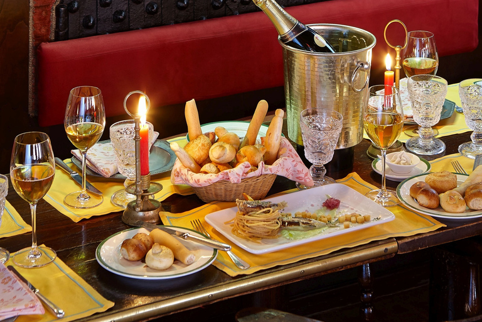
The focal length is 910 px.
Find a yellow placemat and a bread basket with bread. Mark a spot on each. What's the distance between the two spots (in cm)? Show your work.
Yellow placemat: at (310, 248), depth ≈ 152.1 cm
Bread basket with bread: at (236, 159), depth ≈ 166.4 cm
Difference across the image ≈ 19.5 cm
Depth difference = 166.4 − 152.1 = 14.3 cm
Total distance = √(difference across the image² + depth difference²) = √(19.5² + 14.3²) = 24.2 cm
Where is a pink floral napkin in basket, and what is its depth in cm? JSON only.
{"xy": [242, 170], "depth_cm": 159.8}
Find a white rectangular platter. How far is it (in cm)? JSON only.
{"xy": [310, 206], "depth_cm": 164.8}
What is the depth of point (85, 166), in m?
1.747
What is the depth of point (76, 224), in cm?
161.1
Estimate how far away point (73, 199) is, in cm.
169.7
